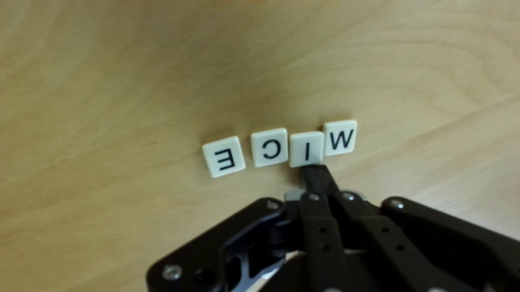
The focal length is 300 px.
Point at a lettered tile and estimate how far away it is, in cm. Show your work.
Location: (222, 150)
Edges: (205, 162), (241, 151)
Apparent size = √((241 − 205)² + (162 − 151)²) = 38 px
Physical size ≈ 1.8 cm
Depth = focal length × physical size / apparent size = 300 × 1.8 / 38 = 14.2 cm
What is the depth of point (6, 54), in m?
0.11
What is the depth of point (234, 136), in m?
0.15
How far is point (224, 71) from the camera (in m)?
0.13
